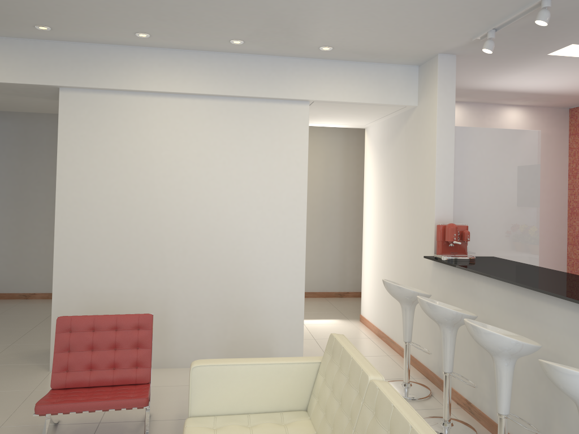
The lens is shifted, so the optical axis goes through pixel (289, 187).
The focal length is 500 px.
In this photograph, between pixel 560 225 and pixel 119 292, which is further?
pixel 560 225

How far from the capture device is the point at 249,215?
5.16 m

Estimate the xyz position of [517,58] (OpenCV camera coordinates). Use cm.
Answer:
(228, -129, 501)

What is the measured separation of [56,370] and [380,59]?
13.2 ft

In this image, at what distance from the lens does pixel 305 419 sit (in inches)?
115

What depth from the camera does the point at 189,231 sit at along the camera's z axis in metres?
5.07

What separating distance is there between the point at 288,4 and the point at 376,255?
12.4 feet

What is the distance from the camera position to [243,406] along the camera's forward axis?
9.85 feet

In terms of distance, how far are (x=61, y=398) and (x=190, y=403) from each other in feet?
3.29

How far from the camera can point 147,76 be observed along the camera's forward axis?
195 inches

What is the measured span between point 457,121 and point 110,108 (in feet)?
15.7

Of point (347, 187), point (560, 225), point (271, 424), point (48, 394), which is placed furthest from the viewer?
point (347, 187)

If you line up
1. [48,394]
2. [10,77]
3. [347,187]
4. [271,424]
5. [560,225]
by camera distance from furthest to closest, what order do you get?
[347,187] → [560,225] → [10,77] → [48,394] → [271,424]

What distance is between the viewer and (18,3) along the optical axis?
3.88 m

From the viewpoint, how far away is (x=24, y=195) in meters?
8.05

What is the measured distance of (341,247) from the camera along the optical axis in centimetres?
884

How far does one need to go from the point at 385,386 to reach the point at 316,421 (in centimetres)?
79

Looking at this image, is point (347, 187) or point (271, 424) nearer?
point (271, 424)

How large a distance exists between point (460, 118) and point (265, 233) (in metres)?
3.72

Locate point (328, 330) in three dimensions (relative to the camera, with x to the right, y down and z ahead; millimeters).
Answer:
(520, 1890, 6618)

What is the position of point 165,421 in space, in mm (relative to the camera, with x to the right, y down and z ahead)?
(-954, 1799, 3849)

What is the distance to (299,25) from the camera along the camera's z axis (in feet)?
13.8
